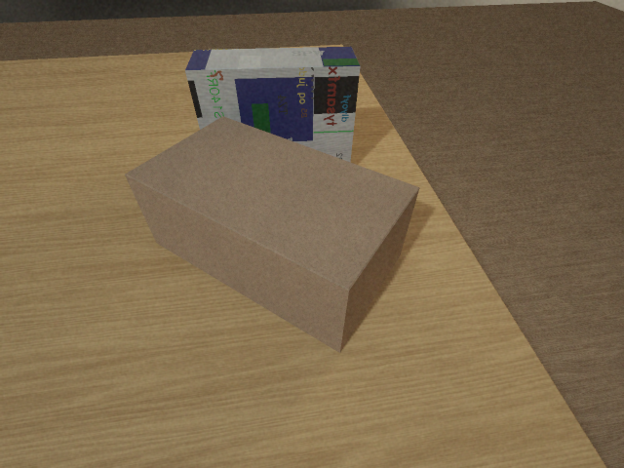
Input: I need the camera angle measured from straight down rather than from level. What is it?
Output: 44 deg
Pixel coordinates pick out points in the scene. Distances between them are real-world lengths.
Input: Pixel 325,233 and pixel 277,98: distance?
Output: 0.165 metres
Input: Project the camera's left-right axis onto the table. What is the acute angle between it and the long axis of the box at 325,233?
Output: 33 deg
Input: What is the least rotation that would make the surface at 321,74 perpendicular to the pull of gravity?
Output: 90 deg
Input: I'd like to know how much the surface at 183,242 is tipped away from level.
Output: 90 deg
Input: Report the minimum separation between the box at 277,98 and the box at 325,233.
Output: 0.008 metres
